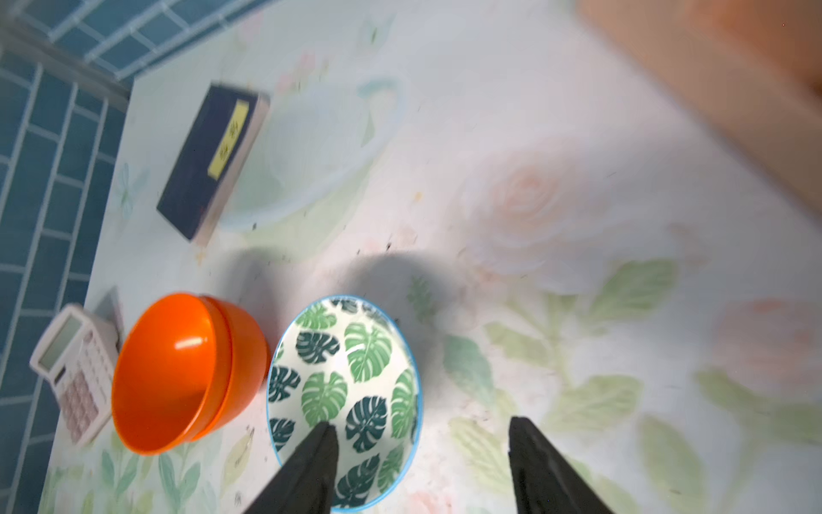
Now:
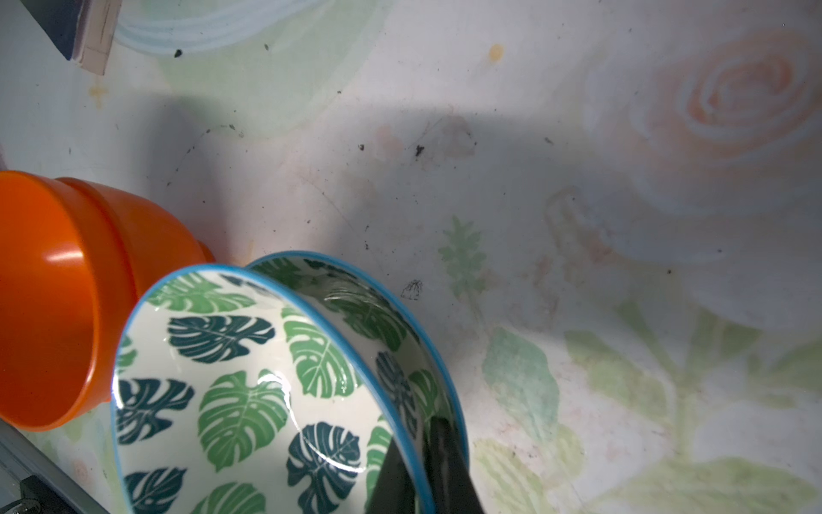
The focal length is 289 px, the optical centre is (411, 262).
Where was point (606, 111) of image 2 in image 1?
[471, 209]
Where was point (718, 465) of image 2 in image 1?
[588, 384]
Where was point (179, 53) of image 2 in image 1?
[255, 225]
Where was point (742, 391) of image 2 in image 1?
[580, 331]
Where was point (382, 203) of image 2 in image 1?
[372, 278]
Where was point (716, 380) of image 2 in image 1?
[566, 329]
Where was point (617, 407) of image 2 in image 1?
[524, 365]
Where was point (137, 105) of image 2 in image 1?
[225, 258]
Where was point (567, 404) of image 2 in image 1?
[497, 372]
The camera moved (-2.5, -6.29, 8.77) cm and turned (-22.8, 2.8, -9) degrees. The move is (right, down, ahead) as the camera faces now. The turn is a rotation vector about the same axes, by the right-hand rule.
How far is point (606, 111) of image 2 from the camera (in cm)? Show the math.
Same point in image 1: (471, 209)
Lens distortion: small, but non-square pixels can throw off triangulation
Depth by eye ≈ 11.1 cm
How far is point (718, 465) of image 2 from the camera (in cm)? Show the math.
Same point in image 1: (588, 384)
Lens distortion: small, but non-square pixels can throw off triangulation
Depth by eye ≈ 11.1 cm
